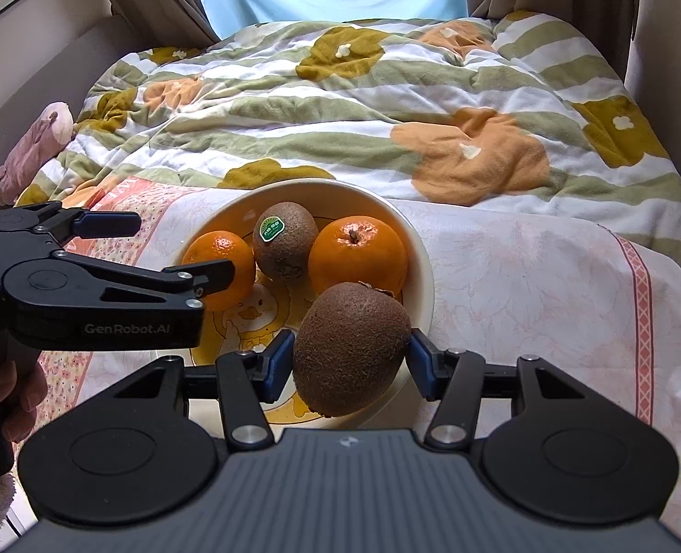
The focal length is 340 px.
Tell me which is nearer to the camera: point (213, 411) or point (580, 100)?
point (213, 411)

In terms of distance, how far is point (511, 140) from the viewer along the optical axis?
1.621ft

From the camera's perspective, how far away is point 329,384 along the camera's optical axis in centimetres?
11.8

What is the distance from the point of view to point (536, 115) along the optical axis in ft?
1.644

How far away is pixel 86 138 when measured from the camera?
79.7 cm

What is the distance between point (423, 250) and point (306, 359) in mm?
114

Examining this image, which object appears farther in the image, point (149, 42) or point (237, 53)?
point (149, 42)

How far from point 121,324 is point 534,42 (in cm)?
100.5

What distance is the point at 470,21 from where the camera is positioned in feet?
2.540

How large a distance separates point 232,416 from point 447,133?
601 mm

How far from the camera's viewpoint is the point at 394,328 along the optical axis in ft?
0.410

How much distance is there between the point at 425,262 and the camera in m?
0.201

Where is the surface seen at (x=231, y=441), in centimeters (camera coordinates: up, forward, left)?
(-3.2, 5.8, 2.1)

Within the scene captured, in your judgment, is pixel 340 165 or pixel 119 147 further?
pixel 119 147

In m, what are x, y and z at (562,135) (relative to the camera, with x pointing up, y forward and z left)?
(0.249, 0.473, -0.400)

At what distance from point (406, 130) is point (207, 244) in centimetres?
46.7

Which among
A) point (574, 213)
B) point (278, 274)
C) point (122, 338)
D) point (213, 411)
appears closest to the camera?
point (122, 338)

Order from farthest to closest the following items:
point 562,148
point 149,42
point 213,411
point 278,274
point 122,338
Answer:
point 149,42, point 562,148, point 278,274, point 213,411, point 122,338

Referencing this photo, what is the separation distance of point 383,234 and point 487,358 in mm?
103

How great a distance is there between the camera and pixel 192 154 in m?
0.734

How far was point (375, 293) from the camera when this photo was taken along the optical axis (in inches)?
5.27

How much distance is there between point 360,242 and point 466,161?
408mm

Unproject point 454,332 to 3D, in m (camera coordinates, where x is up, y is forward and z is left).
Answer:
(-0.037, 0.211, -0.074)
